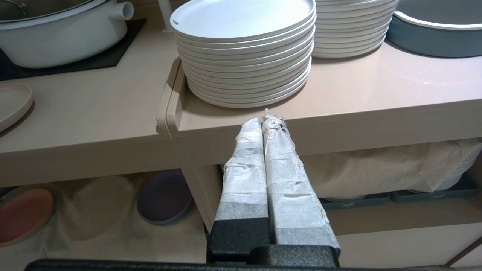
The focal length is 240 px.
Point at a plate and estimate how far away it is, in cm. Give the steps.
Pixel: (221, 21)
Edges: (170, 21), (305, 21)
Apparent size = 305 - 170 = 135 px
Real size ≈ 20.9 cm
Distance = focal length × real size / apparent size = 240 × 20.9 / 135 = 37.2 cm
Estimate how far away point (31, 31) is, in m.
0.539
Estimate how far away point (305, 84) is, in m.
0.435
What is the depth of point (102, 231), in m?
0.729
